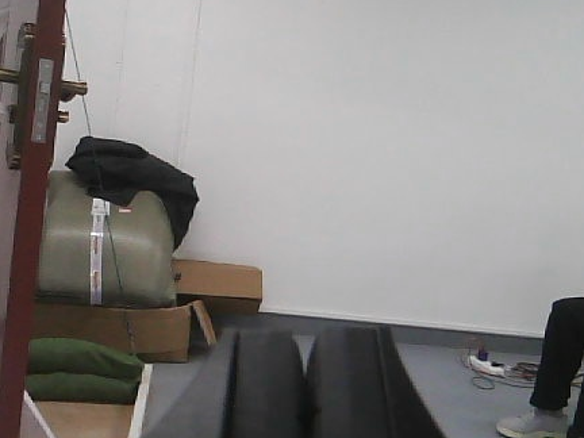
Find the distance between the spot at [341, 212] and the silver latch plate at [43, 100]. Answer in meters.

2.70

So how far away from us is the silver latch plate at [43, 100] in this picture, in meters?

1.00

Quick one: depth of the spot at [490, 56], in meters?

3.61

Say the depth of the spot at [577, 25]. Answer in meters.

3.65

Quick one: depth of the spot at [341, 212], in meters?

3.61

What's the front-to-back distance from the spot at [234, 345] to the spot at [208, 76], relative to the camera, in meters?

3.32

